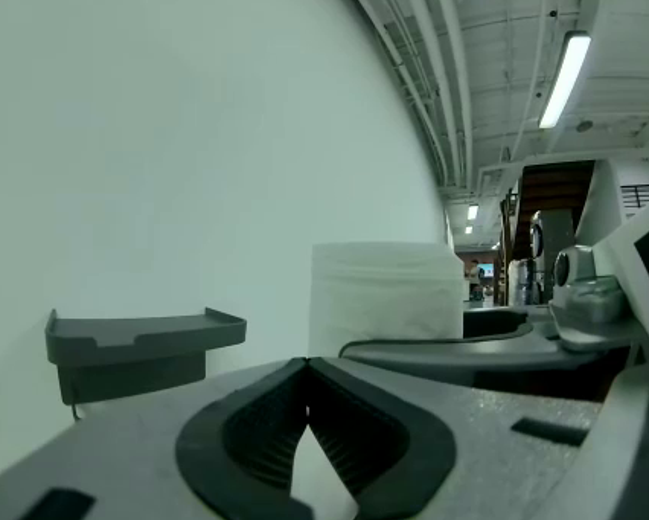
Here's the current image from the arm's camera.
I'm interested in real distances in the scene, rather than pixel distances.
1. I'd like to know the distance between the point at (116,121) and the point at (421,171).
215.1 cm
2. Depth of the point at (131,192) from the viewer?
19.2 cm
3. depth check: the point at (116,340) beyond the point at (116,121)? True or false?
false
